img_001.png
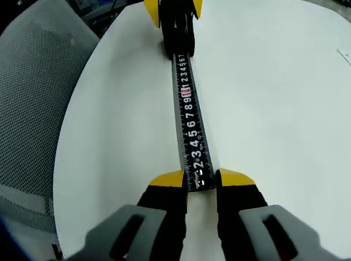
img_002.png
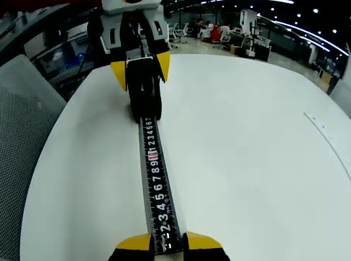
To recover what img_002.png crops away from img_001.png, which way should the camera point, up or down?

down

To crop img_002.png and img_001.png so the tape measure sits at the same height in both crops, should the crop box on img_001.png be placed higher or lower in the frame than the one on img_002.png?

higher

